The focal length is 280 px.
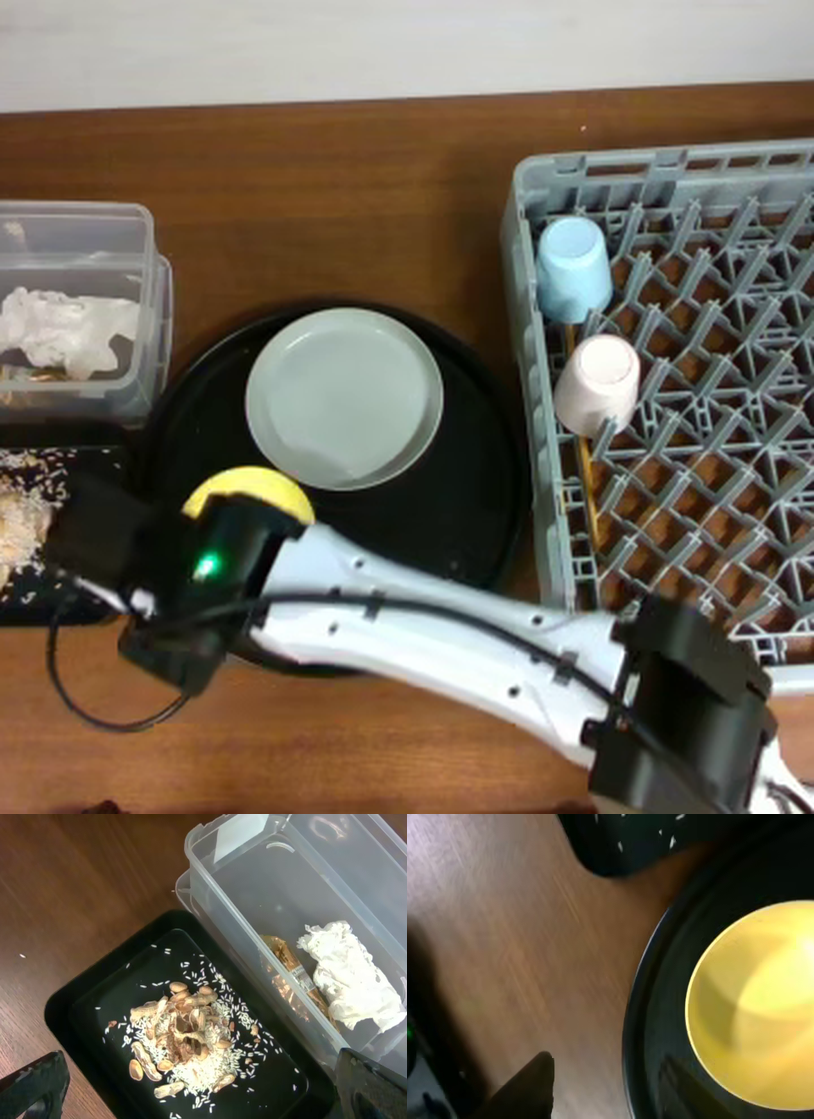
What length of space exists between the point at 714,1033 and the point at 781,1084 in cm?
4.9

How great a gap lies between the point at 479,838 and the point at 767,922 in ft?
0.71

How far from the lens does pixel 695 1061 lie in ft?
0.68

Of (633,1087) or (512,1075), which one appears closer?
(633,1087)

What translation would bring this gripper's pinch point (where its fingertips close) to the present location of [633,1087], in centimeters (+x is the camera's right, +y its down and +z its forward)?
(2.0, 5.5, 10.9)

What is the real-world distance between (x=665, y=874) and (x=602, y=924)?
0.06 meters

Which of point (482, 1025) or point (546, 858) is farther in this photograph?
point (482, 1025)

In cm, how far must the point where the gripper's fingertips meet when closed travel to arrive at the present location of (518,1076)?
3.1

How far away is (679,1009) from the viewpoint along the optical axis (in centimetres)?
20.0

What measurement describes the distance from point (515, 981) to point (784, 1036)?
20.2 centimetres

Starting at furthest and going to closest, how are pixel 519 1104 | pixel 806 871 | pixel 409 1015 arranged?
pixel 409 1015 → pixel 806 871 → pixel 519 1104

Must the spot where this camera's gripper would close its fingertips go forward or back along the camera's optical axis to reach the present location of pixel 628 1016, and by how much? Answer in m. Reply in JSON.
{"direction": "forward", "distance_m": 0.099}

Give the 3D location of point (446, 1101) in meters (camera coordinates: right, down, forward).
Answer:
(-0.128, 0.106, 0.210)

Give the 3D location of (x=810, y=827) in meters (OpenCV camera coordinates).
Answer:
(0.128, -0.089, 0.178)

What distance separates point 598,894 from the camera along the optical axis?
0.669 ft

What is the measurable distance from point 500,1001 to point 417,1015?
6.7 cm

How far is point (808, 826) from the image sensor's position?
0.18m

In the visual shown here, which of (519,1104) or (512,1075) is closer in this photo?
(519,1104)

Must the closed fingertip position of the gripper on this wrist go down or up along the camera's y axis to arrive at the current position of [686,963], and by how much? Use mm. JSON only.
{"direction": "up", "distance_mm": 37}

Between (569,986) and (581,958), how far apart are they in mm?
24

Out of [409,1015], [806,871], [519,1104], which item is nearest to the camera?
[519,1104]

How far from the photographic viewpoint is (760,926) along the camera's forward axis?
7.19 inches

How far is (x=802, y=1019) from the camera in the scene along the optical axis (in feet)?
0.62

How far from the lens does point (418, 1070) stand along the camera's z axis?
209 millimetres

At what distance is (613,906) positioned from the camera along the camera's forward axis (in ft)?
0.67

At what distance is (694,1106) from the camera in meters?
0.06

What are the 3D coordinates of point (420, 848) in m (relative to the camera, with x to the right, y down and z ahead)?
(-0.150, -0.094, 0.211)
